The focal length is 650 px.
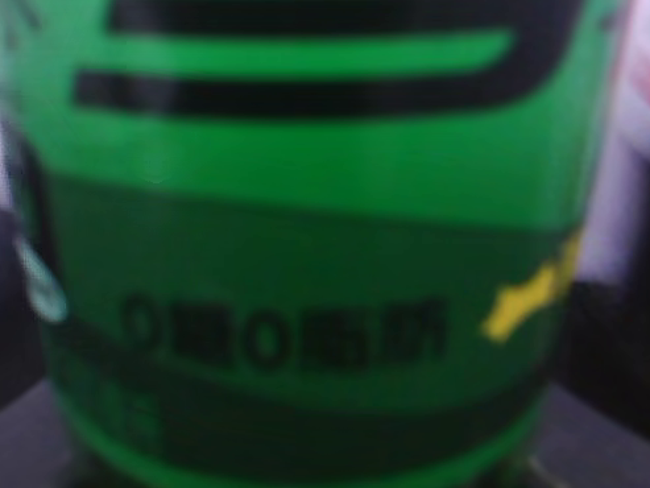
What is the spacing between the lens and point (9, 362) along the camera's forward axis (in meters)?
0.199

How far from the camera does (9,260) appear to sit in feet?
0.806

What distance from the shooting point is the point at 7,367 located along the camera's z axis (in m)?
0.197

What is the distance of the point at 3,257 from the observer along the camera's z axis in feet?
0.808
